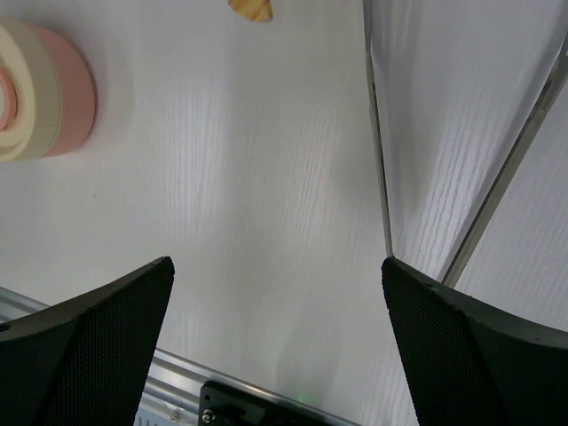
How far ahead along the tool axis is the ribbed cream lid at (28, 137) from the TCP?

about 14.5 cm

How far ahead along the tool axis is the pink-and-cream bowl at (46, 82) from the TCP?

about 16.9 cm

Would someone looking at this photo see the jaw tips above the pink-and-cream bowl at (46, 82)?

no

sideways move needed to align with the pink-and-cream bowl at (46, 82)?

left by 17.9 cm

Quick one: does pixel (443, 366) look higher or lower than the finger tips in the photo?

lower

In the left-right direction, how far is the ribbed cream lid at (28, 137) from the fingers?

left by 19.9 cm

